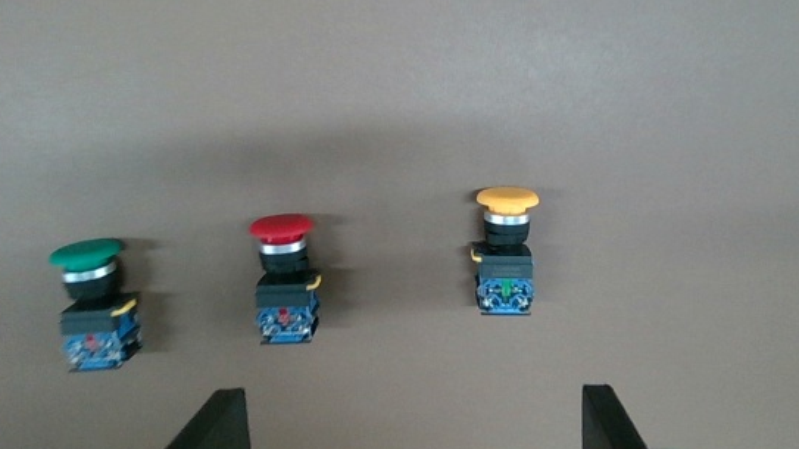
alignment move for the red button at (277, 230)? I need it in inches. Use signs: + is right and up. [-3.7, 0.5]
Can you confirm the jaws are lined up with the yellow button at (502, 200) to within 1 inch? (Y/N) N.
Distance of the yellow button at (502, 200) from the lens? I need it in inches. 14.0
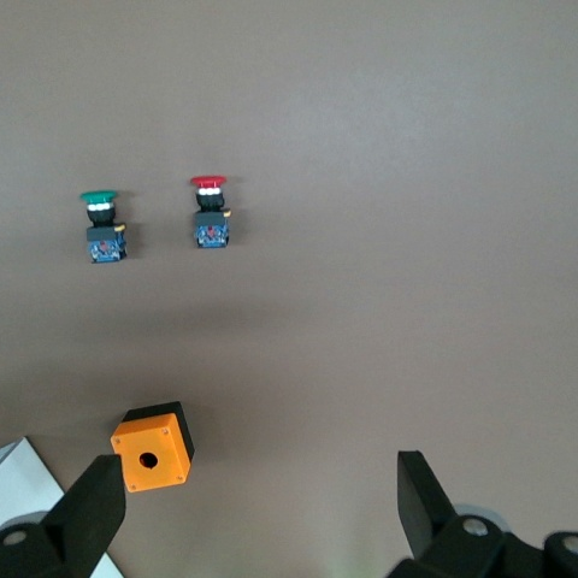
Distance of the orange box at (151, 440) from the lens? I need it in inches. 21.4
